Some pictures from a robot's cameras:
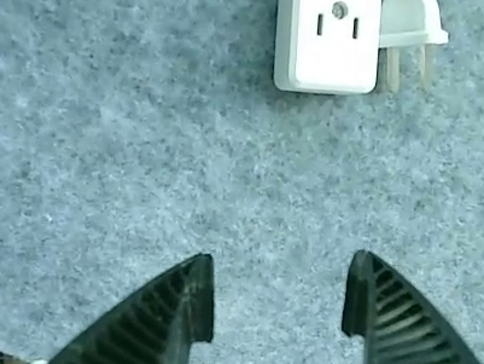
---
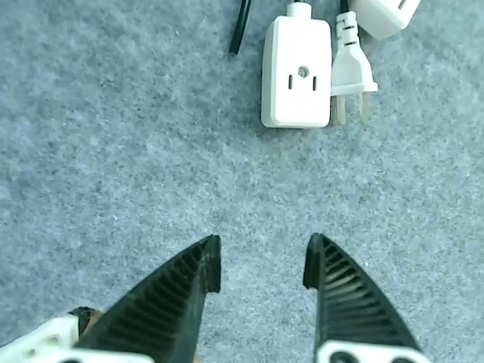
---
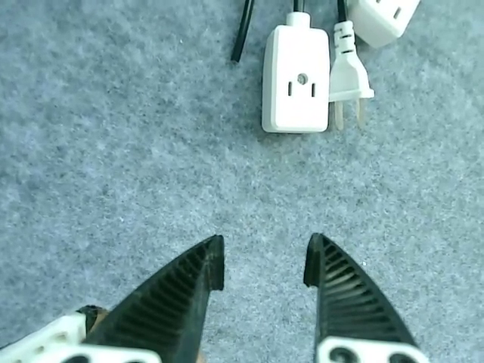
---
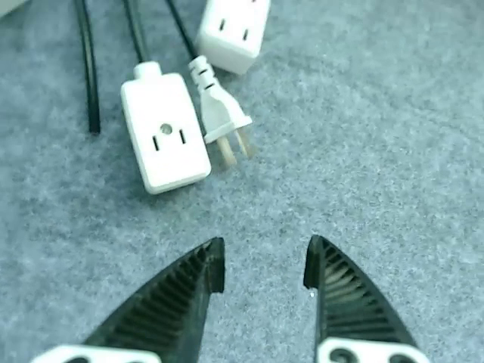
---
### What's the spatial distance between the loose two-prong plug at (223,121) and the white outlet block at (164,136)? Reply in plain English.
1.1 inches

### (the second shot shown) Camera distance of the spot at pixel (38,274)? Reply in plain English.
About 6.6 inches from the camera.

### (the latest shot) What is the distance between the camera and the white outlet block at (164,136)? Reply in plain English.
Around 5.9 inches.

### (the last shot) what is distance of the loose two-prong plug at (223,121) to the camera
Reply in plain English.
6.4 inches.

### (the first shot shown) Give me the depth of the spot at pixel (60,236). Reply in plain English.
It's about 7.0 inches away.

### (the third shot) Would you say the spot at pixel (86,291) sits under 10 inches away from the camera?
yes

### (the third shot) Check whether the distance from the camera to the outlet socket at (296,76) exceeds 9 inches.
no

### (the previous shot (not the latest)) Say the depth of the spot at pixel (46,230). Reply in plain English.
Around 6.4 inches.

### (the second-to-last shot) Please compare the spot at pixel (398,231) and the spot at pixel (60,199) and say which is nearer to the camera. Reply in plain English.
The spot at pixel (60,199) is closest.

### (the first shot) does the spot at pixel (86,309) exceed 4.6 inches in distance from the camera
yes

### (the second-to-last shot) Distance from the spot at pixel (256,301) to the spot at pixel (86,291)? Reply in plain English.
About 3.5 inches.

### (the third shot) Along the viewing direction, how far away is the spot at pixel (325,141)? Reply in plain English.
7.5 inches from the camera.

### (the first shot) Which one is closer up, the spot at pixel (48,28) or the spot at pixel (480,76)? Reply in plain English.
The spot at pixel (48,28) is closer to the camera.

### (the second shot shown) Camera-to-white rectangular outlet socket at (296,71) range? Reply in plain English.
6.3 inches.

